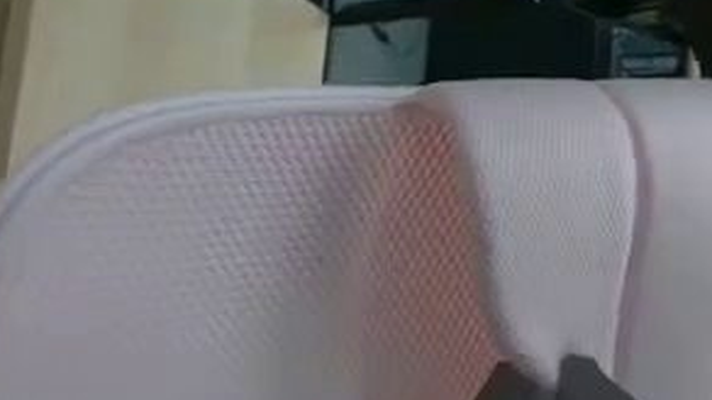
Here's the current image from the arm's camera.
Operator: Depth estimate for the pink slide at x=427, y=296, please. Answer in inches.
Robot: I'd say 4.5 inches.
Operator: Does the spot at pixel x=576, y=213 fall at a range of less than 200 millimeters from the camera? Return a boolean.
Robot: true
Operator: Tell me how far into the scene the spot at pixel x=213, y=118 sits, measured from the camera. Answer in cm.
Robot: About 10.9 centimeters from the camera.
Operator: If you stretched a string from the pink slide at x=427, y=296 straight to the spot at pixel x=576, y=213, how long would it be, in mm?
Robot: About 25 millimeters, straight-line.
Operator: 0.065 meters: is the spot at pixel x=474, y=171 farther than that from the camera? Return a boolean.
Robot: true
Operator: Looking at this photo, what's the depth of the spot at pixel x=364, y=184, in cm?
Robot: That's 11.4 centimeters.
